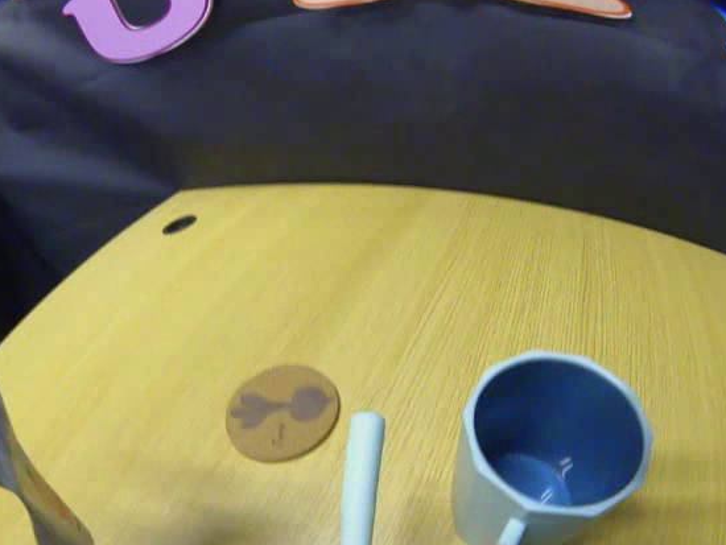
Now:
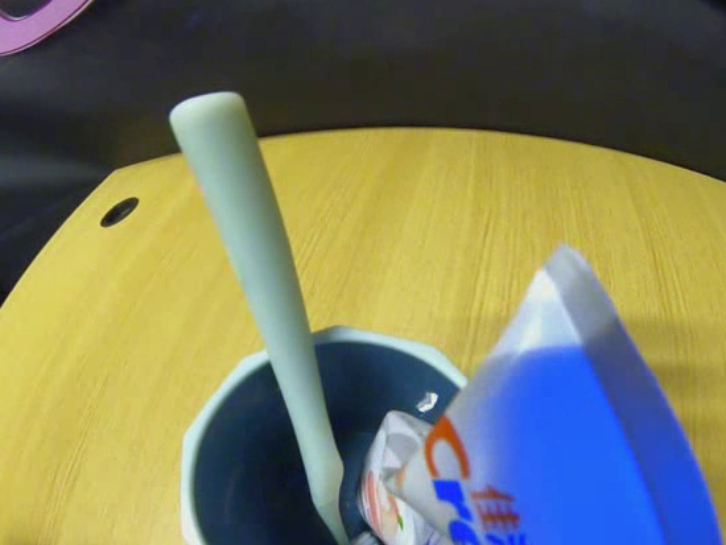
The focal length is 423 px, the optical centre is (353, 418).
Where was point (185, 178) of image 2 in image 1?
[238, 206]
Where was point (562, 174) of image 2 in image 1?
[534, 232]
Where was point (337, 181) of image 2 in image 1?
[358, 225]
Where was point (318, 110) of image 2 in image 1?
[351, 167]
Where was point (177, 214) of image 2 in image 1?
[226, 234]
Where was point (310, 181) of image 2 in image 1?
[331, 225]
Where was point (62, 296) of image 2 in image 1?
[116, 284]
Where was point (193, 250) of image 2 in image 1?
[238, 262]
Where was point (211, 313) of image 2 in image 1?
[249, 307]
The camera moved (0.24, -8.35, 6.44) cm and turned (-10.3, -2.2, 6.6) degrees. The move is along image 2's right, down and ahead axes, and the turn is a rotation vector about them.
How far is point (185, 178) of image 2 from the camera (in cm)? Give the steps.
Same point in image 1: (238, 206)
Lens distortion: too large to triangulate
Estimated depth ≈ 37.4 cm
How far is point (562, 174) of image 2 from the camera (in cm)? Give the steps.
Same point in image 1: (534, 232)
Lens distortion: too large to triangulate
Estimated depth ≈ 26.8 cm
